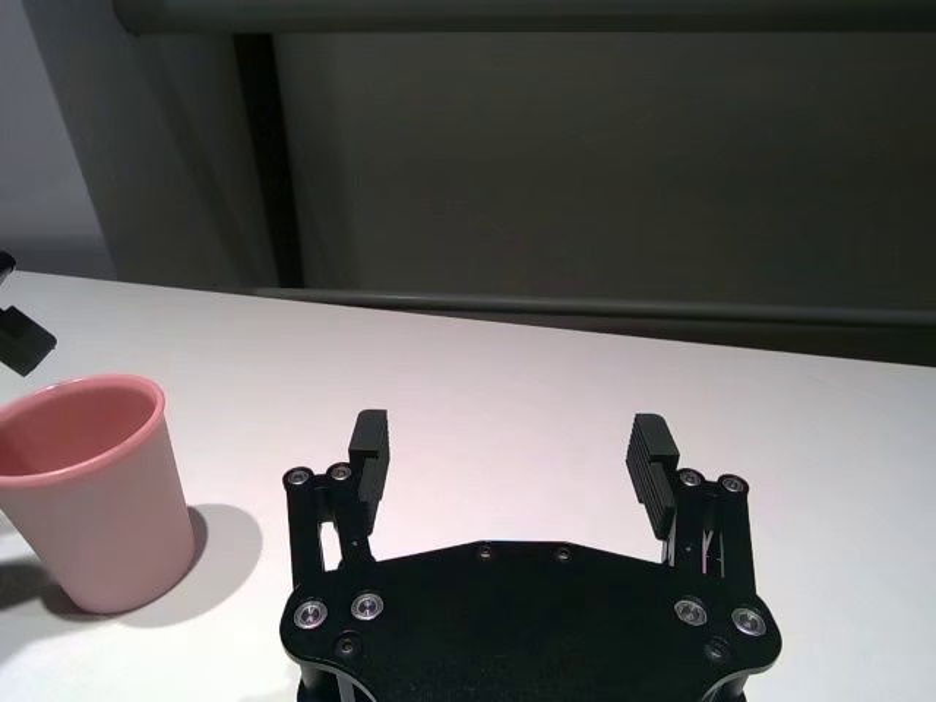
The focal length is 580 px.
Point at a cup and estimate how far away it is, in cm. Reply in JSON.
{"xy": [92, 490], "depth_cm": 20.9}
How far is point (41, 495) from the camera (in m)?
0.200
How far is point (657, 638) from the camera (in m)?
0.099
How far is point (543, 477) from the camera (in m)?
0.315
